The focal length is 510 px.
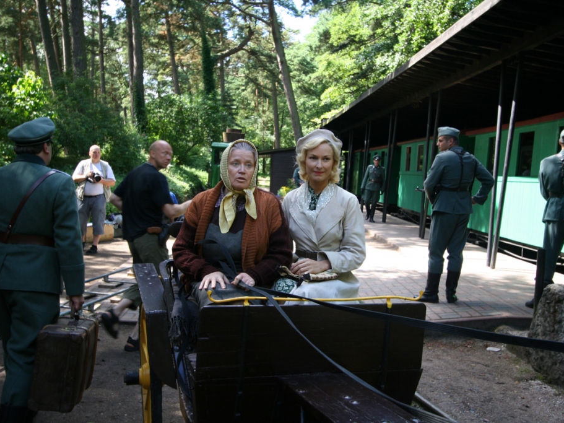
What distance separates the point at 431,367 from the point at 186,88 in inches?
1959

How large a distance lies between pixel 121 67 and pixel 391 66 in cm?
3795

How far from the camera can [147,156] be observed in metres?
23.0

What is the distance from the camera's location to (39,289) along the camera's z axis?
9.90ft

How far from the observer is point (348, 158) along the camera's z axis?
25.3 metres

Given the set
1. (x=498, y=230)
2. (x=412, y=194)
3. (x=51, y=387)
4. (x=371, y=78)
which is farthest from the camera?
(x=371, y=78)

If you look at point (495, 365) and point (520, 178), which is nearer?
point (495, 365)

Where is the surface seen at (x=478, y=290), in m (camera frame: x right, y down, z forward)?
(2.59, 1.04, 6.68)

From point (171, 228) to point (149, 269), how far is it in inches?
15.0

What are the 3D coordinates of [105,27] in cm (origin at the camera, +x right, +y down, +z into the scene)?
(-1311, -1367, 3774)

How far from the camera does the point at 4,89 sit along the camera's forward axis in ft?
44.3

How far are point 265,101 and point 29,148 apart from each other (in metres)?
57.8

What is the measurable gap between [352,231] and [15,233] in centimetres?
204

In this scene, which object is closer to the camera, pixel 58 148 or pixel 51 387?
pixel 51 387

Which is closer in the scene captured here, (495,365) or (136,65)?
(495,365)

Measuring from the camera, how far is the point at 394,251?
411 inches

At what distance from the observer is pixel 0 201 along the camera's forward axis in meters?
3.02

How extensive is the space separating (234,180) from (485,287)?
16.7 feet

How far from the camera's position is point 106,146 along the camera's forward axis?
19.7 metres

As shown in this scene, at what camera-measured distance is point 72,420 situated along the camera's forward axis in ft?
11.3

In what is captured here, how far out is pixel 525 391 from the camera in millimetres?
4195

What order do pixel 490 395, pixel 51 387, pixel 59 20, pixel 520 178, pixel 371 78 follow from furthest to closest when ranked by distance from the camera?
pixel 59 20 > pixel 371 78 > pixel 520 178 > pixel 490 395 > pixel 51 387

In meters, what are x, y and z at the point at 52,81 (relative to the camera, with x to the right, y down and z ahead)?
(-9.52, -5.40, 21.10)
